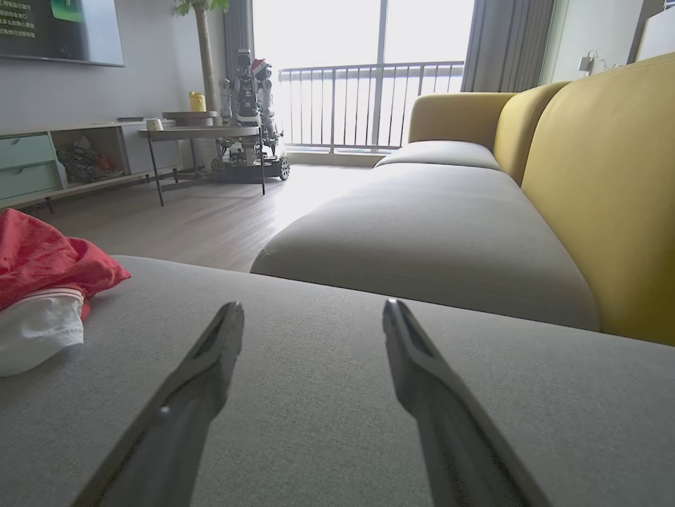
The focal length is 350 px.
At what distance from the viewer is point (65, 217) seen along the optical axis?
6.404 ft

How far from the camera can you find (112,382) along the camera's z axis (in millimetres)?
247

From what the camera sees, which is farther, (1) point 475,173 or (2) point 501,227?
(1) point 475,173

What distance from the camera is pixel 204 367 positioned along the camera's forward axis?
3.13 inches

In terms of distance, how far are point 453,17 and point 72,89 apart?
3038 mm

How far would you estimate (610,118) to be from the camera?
0.656 meters

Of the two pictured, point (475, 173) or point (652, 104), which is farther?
point (475, 173)

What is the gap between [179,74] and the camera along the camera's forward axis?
2961 millimetres

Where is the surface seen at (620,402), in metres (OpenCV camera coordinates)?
(0.196, 0.103, 0.252)

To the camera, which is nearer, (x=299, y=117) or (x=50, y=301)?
(x=50, y=301)

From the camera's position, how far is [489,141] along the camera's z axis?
7.576 ft

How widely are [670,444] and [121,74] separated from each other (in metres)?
3.224

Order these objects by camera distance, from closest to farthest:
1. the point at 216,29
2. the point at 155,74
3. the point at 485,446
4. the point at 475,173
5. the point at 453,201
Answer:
the point at 485,446, the point at 453,201, the point at 475,173, the point at 155,74, the point at 216,29

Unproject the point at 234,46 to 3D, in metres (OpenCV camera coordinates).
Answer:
(-1.036, -2.087, 3.418)

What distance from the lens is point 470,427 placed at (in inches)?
2.55

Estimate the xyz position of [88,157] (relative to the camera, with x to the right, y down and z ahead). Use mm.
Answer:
(-1672, -646, 2182)

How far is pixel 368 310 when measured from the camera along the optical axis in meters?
0.356

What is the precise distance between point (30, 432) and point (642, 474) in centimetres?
36.9

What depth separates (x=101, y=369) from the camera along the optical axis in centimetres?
26.0

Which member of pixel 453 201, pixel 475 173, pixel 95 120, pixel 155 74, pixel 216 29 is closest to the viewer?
pixel 453 201

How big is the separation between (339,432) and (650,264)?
0.468 m

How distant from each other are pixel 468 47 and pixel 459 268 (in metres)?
3.128

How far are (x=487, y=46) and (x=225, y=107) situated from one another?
2.220m
